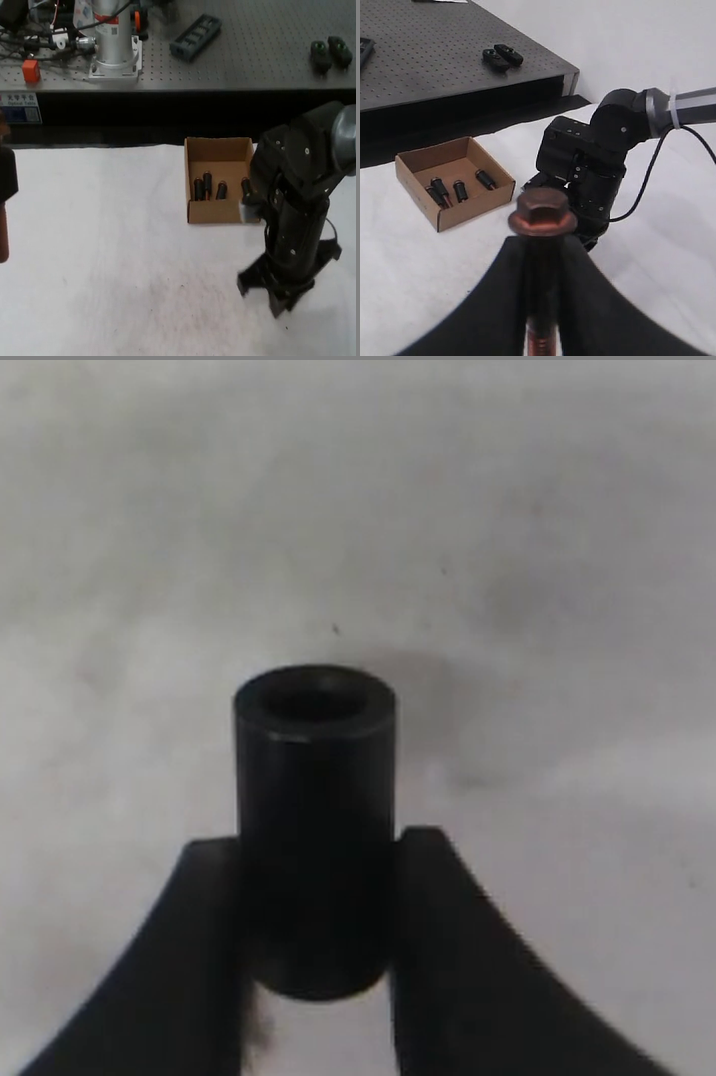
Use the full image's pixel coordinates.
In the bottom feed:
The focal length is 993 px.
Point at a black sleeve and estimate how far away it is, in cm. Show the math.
Pixel: (314, 819)
Edges: (314, 666), (314, 1000)
Size in the image = 1000 - 666 = 334 px
True size: about 3.7 cm
Distance from the camera = focal length * true size / size in the image = 993 * 3.7 / 334 = 11.0 cm
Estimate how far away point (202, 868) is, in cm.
10.4
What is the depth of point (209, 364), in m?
0.117
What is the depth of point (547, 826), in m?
0.152
